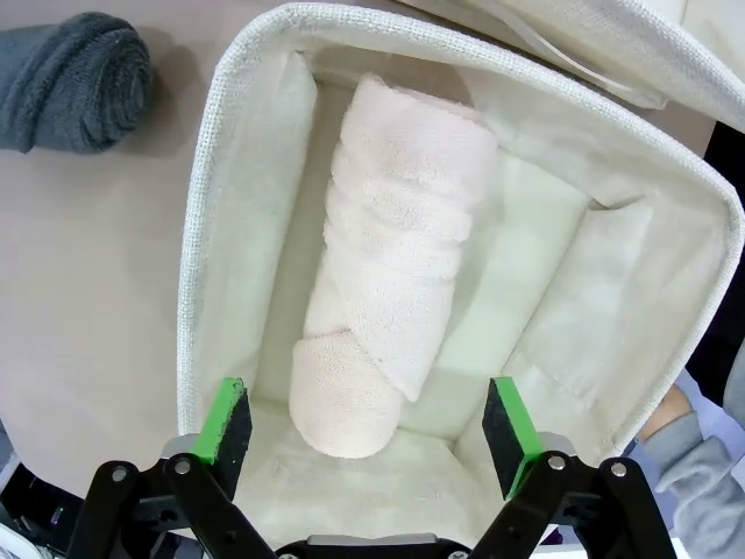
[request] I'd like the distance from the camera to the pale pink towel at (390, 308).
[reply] approx. 19.7 centimeters
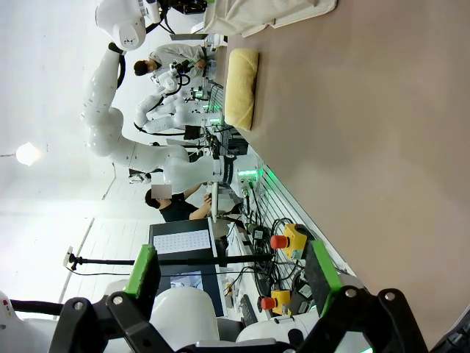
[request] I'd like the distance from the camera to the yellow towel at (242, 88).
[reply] approx. 67.5 centimeters
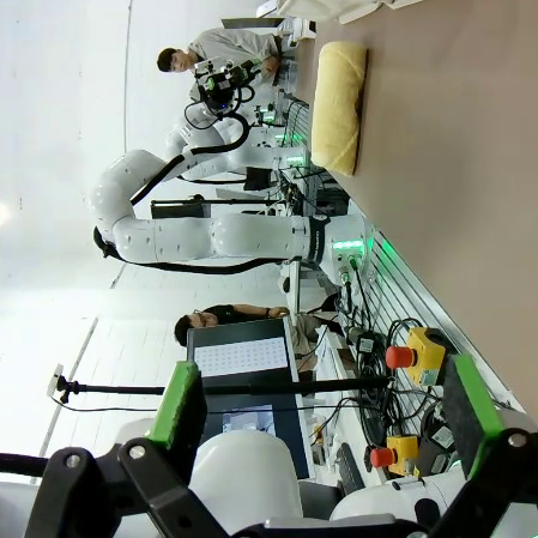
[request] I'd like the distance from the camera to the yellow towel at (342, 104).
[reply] approx. 67.4 centimeters
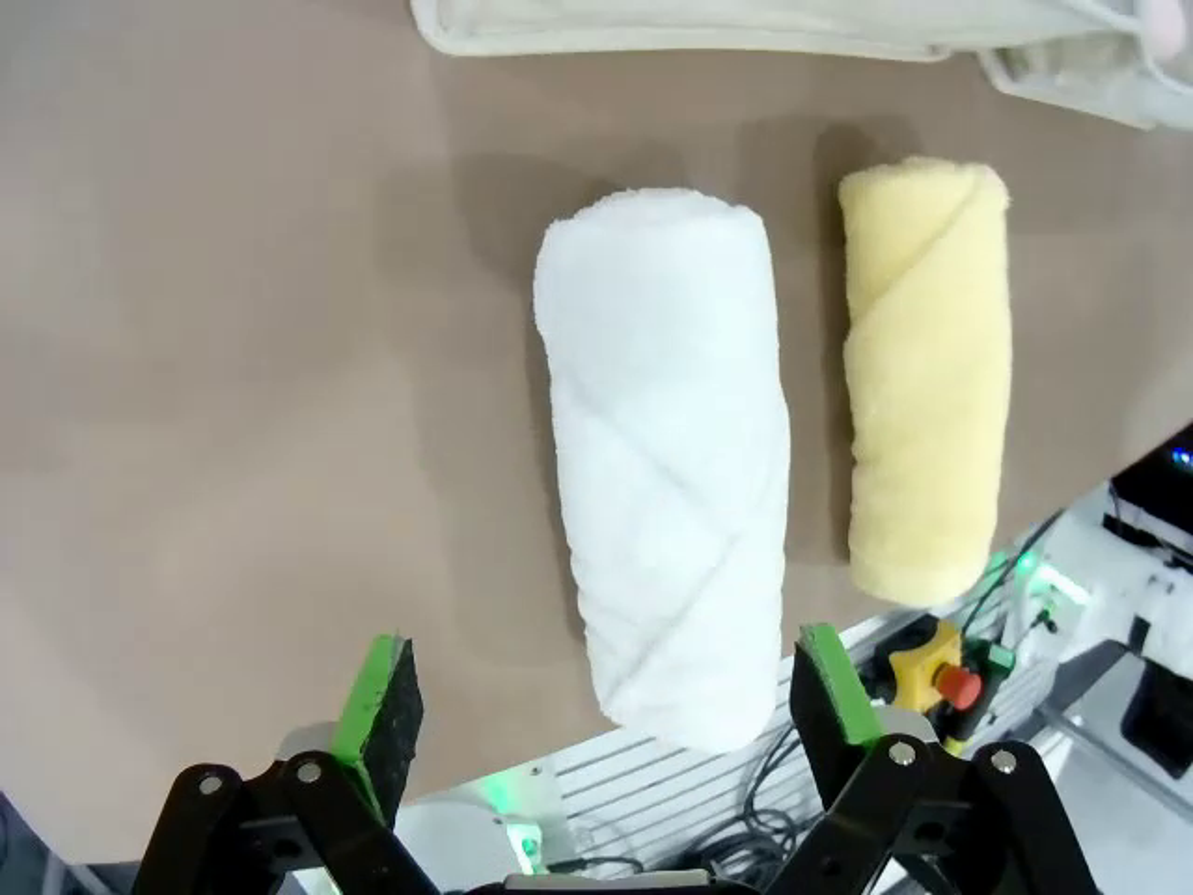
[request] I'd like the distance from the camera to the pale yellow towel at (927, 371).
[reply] approx. 27.1 centimeters
